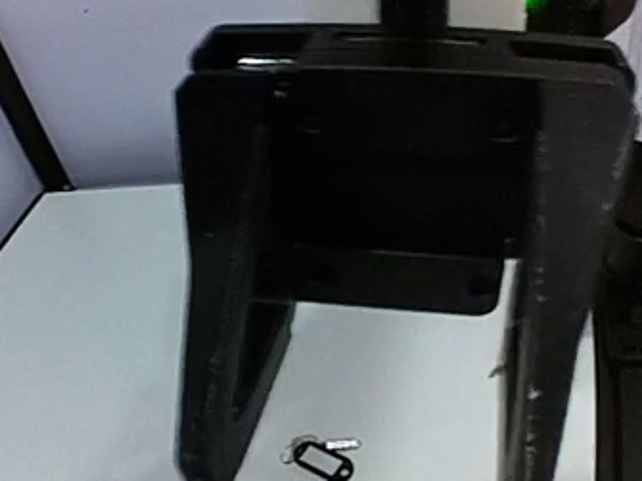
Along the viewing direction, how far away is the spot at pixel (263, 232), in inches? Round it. 5 inches or so.
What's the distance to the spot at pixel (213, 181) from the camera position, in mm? Approximately 118 millimeters.
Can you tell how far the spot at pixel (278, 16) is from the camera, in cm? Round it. 68 centimeters, roughly.
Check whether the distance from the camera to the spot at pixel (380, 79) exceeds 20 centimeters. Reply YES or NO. NO
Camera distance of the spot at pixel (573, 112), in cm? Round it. The depth is 12 centimeters.
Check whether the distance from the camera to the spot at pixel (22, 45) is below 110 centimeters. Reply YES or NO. YES
